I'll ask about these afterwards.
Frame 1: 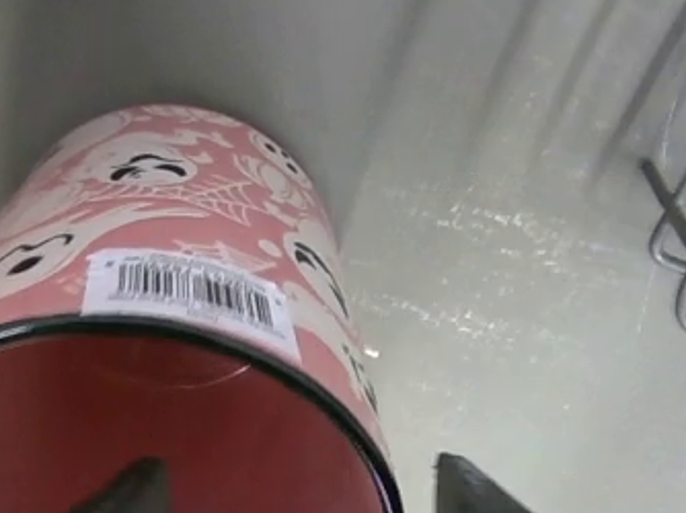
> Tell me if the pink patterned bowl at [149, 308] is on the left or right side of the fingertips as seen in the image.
left
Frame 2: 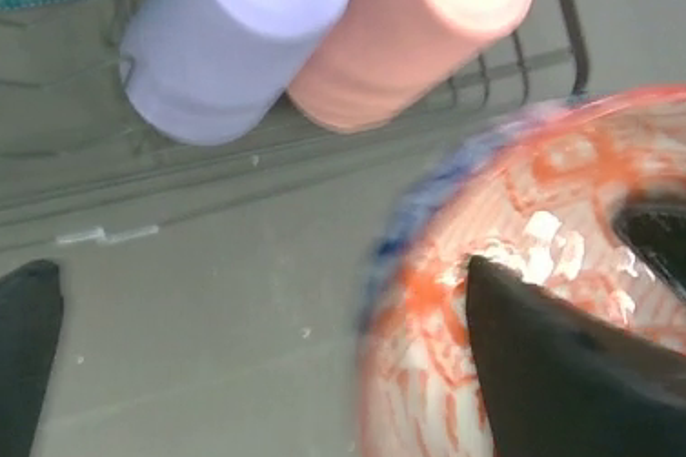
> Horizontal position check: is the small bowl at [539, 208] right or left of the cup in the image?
right
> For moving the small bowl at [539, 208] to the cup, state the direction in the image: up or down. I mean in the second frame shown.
up
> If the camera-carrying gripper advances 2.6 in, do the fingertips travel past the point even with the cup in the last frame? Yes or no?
no
